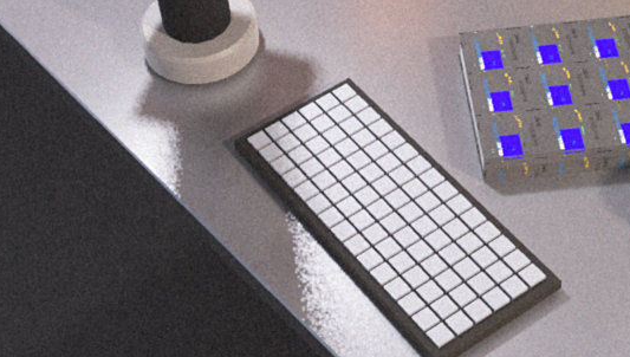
- The book at (602, 95) — depth in cm?
- 117.6 centimetres
- The keyboard at (397, 221) closer than 83 centimetres to the lens? Write 1 for yes and 0 for no.
- 0
- What distance separates the surface at (281, 31) from the book at (602, 95) in cm?
- 32.9 centimetres
- Tell me if the surface at (380, 137) is beyond 160 centimetres from the camera. Write 1 for yes and 0 for no.
- 0
